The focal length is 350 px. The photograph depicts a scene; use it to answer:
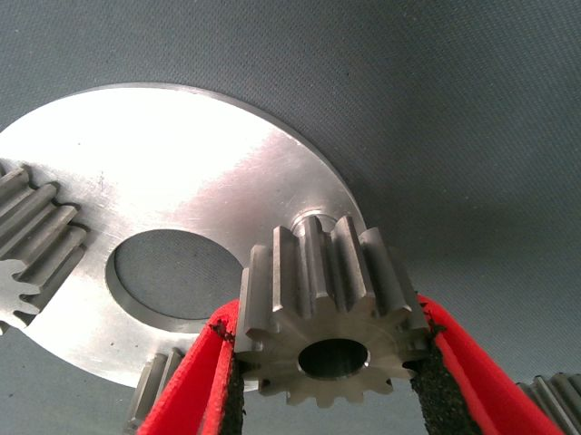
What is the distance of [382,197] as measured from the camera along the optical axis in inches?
4.28

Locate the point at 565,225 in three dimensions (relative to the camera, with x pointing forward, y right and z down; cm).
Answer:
(11.8, 9.2, 0.4)

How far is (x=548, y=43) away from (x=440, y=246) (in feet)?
0.216

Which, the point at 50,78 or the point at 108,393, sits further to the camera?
the point at 108,393

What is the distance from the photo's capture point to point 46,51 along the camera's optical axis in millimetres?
83

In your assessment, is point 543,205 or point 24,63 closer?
point 24,63

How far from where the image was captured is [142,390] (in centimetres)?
12.6

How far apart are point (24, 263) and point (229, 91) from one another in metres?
0.062

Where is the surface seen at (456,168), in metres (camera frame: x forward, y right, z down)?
(0.104, 0.048, -0.013)

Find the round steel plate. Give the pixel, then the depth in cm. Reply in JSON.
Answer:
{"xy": [210, 172], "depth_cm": 9.5}

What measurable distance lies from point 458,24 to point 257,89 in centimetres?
5.1

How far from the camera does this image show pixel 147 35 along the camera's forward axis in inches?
3.24

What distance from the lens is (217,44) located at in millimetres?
84

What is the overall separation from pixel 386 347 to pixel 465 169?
60 mm

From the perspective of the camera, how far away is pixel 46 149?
0.290ft

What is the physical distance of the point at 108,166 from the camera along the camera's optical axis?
9.2cm

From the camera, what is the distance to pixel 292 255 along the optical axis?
3.22 inches

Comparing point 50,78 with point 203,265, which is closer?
point 50,78
